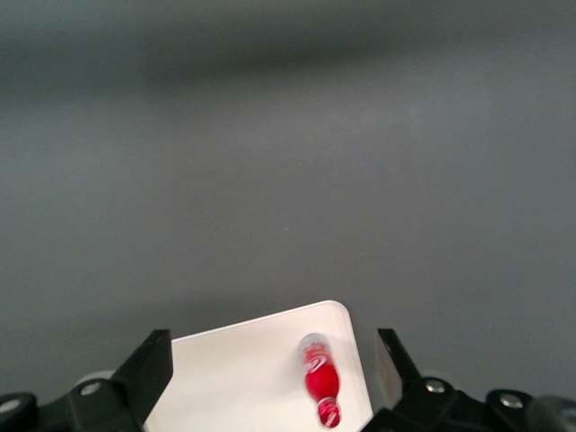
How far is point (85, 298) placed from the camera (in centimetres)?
56.6

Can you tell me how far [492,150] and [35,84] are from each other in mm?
742

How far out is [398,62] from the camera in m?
0.558

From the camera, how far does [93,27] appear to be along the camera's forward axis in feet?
1.724

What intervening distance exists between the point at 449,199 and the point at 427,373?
0.311 m

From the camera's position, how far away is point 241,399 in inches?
23.28

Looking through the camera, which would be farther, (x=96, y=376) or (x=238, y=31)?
(x=96, y=376)

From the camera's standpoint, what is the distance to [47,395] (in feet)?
1.893

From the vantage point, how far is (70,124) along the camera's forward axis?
1.764ft

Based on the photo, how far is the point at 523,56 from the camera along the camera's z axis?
0.568 metres

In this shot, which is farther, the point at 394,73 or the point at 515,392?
the point at 394,73

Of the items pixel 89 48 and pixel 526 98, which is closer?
pixel 89 48

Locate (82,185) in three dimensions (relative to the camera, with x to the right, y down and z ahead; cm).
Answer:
(-33.4, -4.9, 54.8)

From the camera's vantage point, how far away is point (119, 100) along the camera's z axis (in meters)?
0.538

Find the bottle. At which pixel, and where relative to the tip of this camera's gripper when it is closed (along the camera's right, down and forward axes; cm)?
(319, 377), offset (4.8, 17.0, 32.3)

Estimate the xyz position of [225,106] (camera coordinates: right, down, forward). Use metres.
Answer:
(-0.106, -0.174, 0.549)

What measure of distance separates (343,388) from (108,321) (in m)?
0.416

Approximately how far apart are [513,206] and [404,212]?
19.3cm
